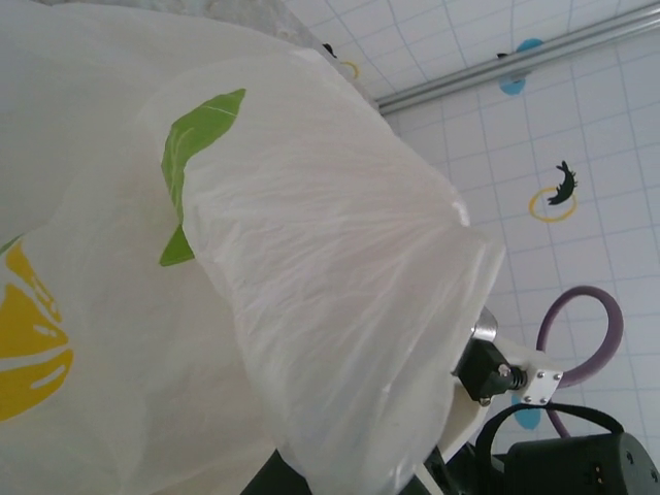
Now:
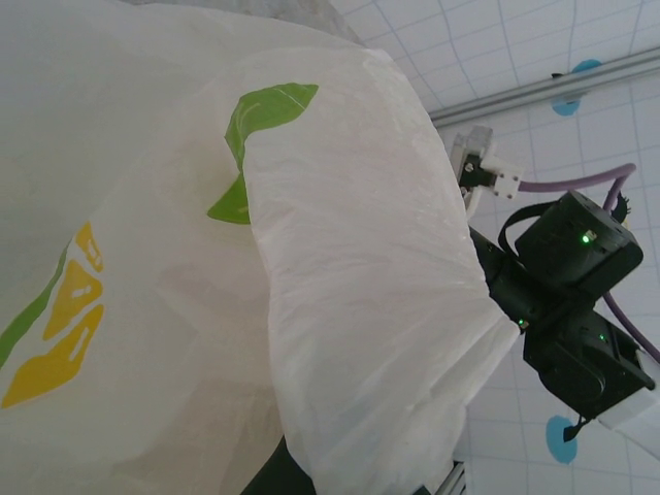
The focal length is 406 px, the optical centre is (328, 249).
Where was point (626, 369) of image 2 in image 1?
moved
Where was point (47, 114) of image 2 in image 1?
out of view
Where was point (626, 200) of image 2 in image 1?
[573, 174]
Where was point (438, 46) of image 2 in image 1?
[384, 30]
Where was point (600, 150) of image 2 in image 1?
[547, 126]
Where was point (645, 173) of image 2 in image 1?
[588, 147]
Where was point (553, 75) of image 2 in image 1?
[498, 55]
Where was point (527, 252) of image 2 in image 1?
moved
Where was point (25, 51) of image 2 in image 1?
out of view
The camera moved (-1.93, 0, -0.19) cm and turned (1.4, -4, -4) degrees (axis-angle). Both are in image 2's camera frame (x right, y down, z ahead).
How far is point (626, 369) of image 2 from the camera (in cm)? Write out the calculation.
Same point in image 1: it moved, so can't triangulate
Estimated depth: about 28.8 cm
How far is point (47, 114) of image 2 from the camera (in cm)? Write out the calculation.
Same point in image 1: out of view, so can't triangulate
Estimated depth: about 21.2 cm
